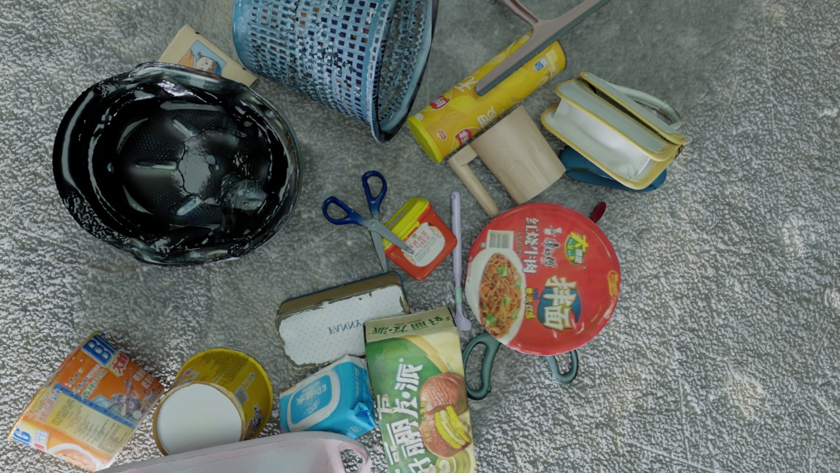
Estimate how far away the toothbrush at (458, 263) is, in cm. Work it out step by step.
Edges: (452, 193), (463, 332)
Actual size across the view ≈ 18.8 cm
Size in pixels = √((463 - 452)² + (332 - 193)²) = 139 px
Focal length ≈ 600 px
Depth = focal length · actual size / size in pixels = 600 · 18.8 / 139 = 81.2 cm
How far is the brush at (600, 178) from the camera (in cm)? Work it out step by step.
Edges: (558, 155), (665, 180)
Actual size across the view ≈ 14.5 cm
Size in pixels = √((665 - 558)² + (180 - 155)²) = 110 px
Depth = focal length · actual size / size in pixels = 600 · 14.5 / 110 = 79.1 cm
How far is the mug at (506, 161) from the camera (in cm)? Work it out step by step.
Edges: (470, 192), (544, 137)
Actual size across the view ≈ 12.2 cm
Size in pixels = √((544 - 470)² + (192 - 137)²) = 92 px
Depth = focal length · actual size / size in pixels = 600 · 12.2 / 92 = 79.6 cm
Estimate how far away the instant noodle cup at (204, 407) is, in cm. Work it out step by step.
Edges: (157, 404), (272, 404)
Actual size across the view ≈ 14.5 cm
Size in pixels = 272 - 157 = 115 px
Depth = focal length · actual size / size in pixels = 600 · 14.5 / 115 = 75.7 cm
